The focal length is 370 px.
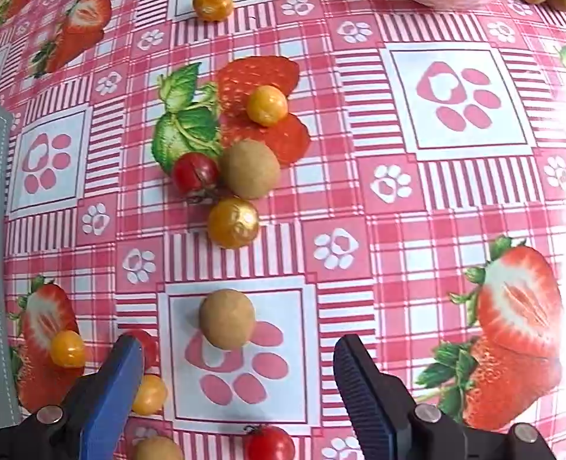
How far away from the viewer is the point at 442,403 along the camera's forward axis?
139mm

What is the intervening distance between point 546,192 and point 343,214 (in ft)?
0.360

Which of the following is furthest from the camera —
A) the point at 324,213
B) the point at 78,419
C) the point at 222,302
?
the point at 324,213

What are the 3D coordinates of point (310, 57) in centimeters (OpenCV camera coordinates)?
(1.7, -9.4, 18.4)

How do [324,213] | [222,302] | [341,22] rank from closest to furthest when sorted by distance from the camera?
[222,302], [324,213], [341,22]

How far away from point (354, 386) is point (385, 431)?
0.024 m

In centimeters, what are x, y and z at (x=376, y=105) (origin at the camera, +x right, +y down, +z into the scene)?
(4.8, -6.2, 17.3)

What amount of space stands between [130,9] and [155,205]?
0.165m

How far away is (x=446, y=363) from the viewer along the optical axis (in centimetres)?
14.3

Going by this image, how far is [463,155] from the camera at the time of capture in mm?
161

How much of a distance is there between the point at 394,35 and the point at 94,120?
187mm

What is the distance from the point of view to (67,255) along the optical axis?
0.598ft

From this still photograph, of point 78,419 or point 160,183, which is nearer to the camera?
point 78,419

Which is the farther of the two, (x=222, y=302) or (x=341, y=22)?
(x=341, y=22)

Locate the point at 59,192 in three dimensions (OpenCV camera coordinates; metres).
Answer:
(-0.136, -0.025, 0.193)

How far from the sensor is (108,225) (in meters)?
0.182

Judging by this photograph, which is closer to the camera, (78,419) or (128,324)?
(78,419)

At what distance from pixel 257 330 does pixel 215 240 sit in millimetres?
44

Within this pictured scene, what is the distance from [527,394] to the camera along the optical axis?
0.432 ft

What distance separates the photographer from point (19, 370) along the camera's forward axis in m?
0.172

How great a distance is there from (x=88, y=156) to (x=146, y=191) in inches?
2.04

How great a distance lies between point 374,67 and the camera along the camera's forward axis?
17.8cm

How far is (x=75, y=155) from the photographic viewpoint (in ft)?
0.646
